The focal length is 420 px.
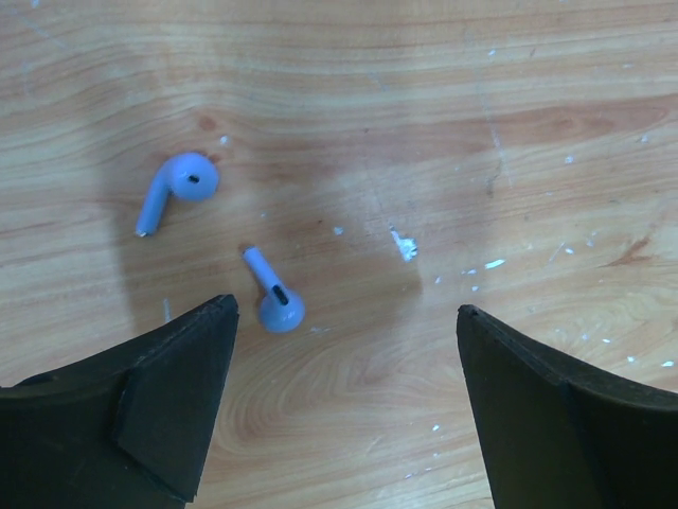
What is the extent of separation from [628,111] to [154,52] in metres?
0.189

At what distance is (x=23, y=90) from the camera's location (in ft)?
0.403

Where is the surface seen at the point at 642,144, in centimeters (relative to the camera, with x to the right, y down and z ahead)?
(13.2, -5.0, 18.2)

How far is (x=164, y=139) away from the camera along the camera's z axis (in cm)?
13.5

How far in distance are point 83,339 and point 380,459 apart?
0.131m

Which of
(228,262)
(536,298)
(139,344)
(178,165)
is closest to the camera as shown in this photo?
(139,344)

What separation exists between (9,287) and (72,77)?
0.070 meters

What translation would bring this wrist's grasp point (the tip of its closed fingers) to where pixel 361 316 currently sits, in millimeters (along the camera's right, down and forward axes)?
(7, 5, 17)

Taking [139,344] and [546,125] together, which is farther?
[546,125]

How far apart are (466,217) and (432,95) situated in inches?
1.94

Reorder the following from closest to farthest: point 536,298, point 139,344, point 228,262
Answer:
point 139,344 < point 228,262 < point 536,298

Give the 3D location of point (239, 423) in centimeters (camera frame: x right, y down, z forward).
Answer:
(-4.2, 6.6, 16.4)

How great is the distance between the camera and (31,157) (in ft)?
0.417

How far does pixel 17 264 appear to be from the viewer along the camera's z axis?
132mm

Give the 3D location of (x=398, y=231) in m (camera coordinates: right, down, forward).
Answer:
(0.021, -0.010, 0.162)

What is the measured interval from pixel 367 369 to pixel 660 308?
155 mm

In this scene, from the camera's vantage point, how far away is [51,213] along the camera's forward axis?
132 mm

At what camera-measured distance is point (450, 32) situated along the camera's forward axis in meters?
0.150

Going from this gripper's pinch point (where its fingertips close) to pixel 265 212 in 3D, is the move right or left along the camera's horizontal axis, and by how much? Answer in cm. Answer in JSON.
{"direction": "left", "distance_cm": 2.8}

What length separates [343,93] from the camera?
0.479 ft

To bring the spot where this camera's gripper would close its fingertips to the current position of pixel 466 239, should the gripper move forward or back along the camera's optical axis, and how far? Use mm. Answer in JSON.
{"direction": "forward", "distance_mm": 21}

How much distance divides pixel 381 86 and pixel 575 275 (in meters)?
0.122

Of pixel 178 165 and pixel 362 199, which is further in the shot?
pixel 362 199

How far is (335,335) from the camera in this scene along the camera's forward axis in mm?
165

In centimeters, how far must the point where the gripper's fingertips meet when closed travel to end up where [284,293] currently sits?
2.3

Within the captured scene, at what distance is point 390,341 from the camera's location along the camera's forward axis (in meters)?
0.172
